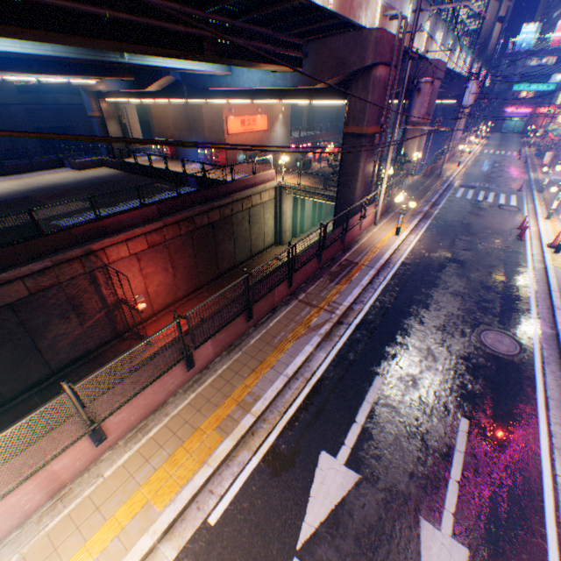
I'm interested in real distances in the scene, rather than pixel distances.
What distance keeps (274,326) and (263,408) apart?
9.82 ft

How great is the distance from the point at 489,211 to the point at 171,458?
23782 mm

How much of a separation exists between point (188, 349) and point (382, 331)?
6328 mm

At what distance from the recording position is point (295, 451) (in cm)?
625

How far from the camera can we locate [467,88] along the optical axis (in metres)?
22.8

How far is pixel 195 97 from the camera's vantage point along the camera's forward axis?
74.9 ft

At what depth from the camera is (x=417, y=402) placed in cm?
729

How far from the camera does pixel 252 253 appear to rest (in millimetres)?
25766

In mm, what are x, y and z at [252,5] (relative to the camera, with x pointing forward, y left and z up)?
(10711, 1054, 10493)

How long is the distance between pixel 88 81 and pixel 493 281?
36118 millimetres

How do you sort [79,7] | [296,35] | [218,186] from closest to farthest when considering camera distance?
[79,7]
[296,35]
[218,186]

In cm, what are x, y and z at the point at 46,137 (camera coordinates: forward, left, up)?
(311, 260, 159)

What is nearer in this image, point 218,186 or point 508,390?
point 508,390

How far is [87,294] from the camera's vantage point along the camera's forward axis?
1495cm

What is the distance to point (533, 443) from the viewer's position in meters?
6.44

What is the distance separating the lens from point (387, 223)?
17422mm

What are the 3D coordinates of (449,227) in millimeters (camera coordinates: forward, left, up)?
(17406, -10471, 3291)

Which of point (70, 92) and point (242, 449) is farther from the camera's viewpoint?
point (70, 92)

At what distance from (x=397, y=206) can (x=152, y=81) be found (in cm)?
2185

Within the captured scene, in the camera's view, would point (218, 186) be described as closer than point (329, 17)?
No

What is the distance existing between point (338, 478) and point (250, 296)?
16.0 ft

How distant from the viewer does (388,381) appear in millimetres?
7828

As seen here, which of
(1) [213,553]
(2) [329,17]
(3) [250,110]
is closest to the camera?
(1) [213,553]
